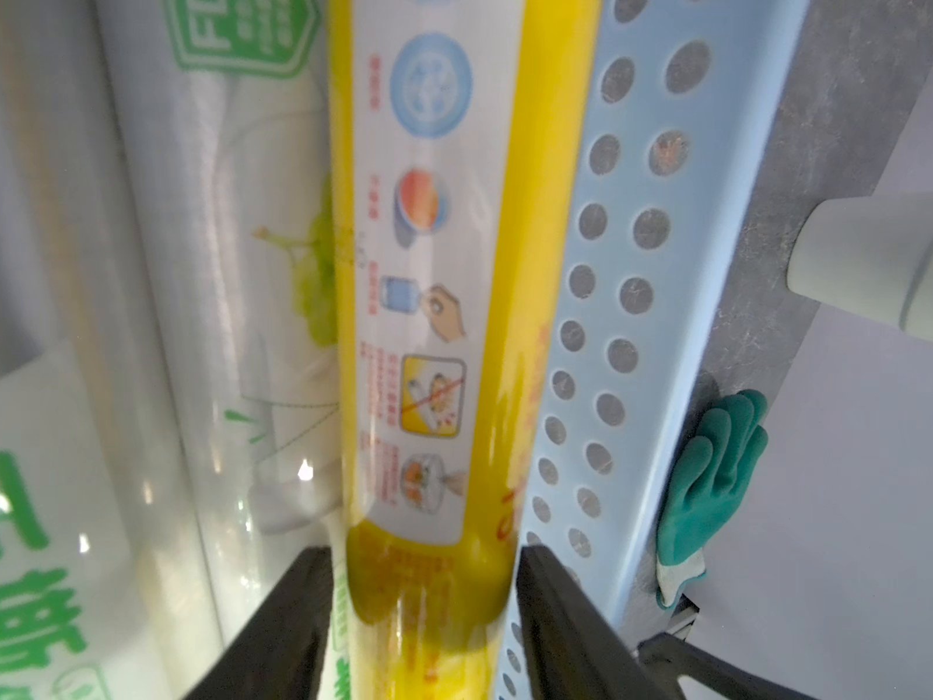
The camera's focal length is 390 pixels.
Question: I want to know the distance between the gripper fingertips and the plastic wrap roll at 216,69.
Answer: Roughly 0.101 m.

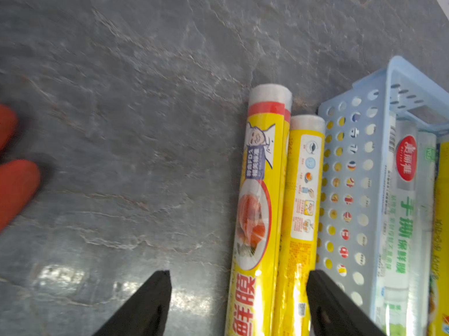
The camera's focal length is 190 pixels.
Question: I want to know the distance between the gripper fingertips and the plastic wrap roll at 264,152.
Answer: Roughly 0.094 m.

